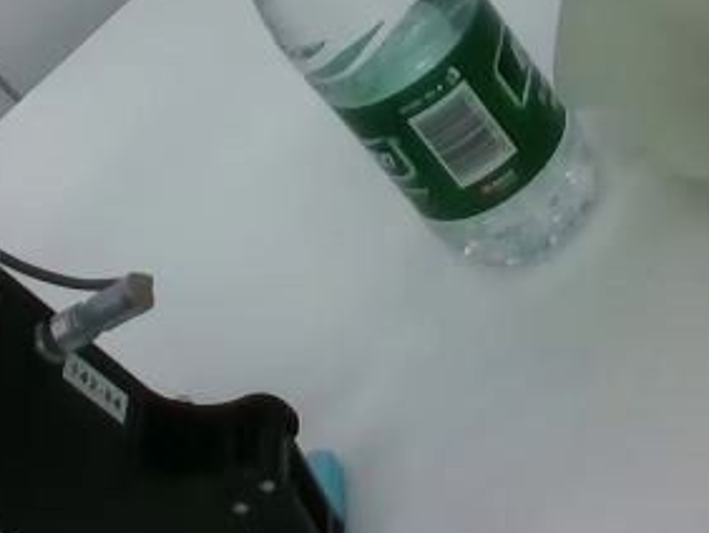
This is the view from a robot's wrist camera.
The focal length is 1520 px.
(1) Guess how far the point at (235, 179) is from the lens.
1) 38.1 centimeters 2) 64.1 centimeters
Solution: 2
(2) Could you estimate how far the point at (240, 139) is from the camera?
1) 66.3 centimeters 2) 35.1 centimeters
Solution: 1
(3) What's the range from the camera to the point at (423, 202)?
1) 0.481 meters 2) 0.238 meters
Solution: 1
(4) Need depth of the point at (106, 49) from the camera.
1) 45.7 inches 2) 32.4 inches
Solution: 2
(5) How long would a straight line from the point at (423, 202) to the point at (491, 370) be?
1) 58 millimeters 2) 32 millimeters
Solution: 1
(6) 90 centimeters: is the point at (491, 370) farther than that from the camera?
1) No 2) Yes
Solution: 1
